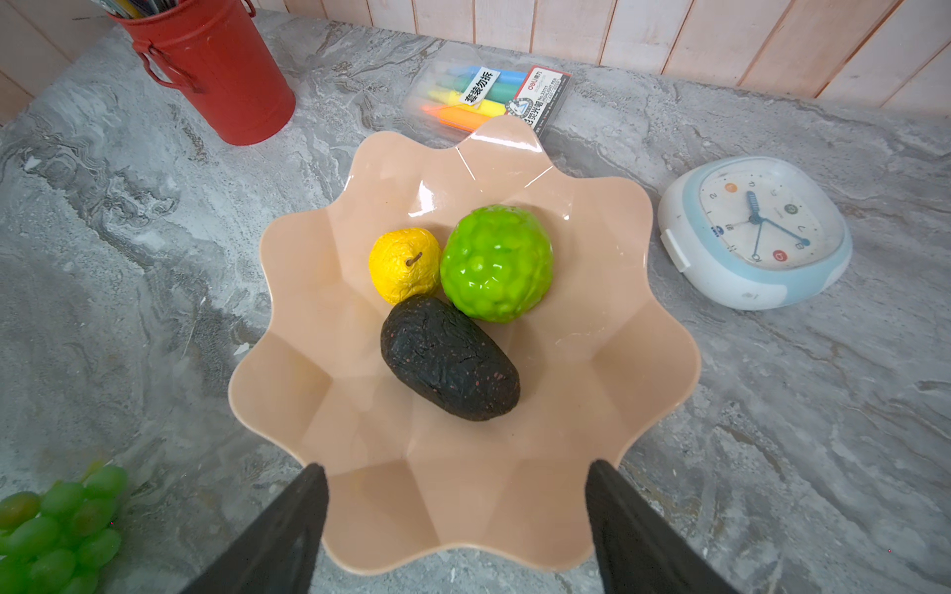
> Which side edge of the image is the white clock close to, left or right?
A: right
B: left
A
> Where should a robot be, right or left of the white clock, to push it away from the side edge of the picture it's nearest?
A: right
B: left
A
